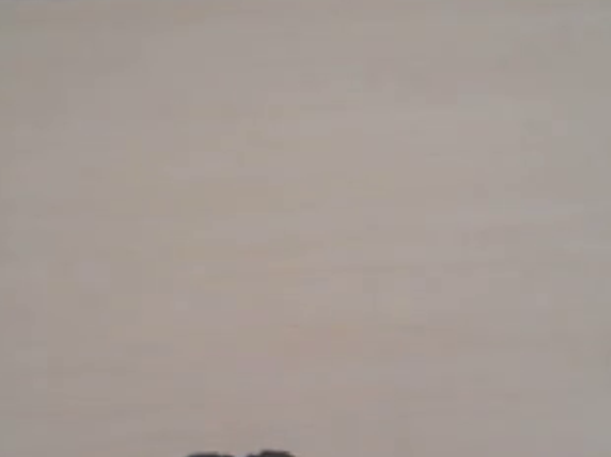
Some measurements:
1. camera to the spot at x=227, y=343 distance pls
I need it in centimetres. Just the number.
37.4
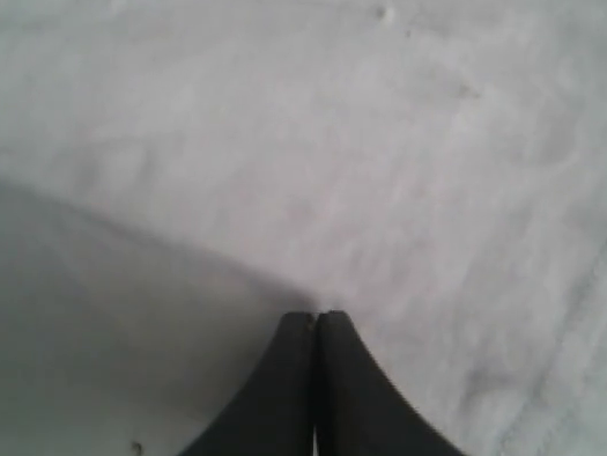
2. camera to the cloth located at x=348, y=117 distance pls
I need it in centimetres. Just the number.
12.8
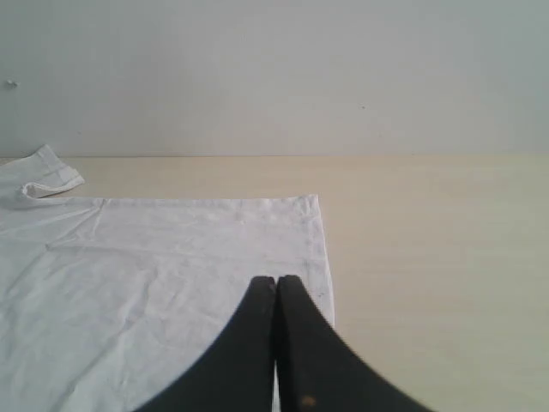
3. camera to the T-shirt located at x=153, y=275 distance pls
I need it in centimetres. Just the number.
43.0
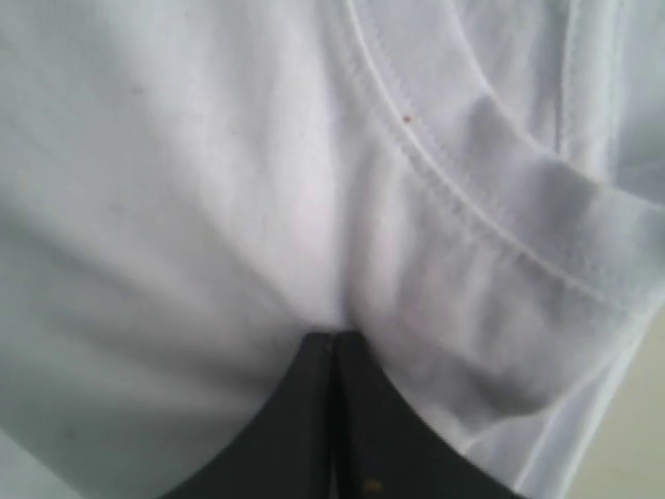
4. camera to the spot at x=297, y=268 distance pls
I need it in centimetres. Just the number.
11.3
